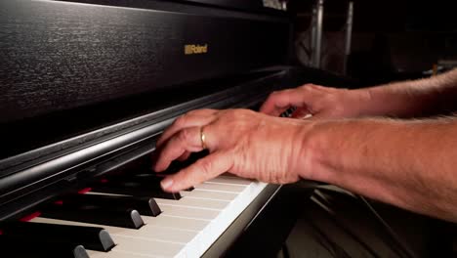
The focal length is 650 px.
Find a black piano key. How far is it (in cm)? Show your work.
Location: (94, 214)
Edge pixels: (43, 209), (142, 220)
Span in the image = sqrt((142 - 43)**2 + (220 - 209)**2) = 100 px
Physical span ~ 8.2 cm
Depth = focal length * physical span / span in the image = 650 * 8.2 / 100 = 53.3 cm
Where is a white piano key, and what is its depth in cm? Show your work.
Location: (137, 233)
Edge pixels: (31, 221), (193, 236)
Span in the image = sqrt((193 - 31)**2 + (236 - 221)**2) = 163 px
Physical span ~ 12.7 cm
Depth = focal length * physical span / span in the image = 650 * 12.7 / 163 = 50.6 cm
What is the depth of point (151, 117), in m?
0.68
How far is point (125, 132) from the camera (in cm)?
63.5
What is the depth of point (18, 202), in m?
0.52
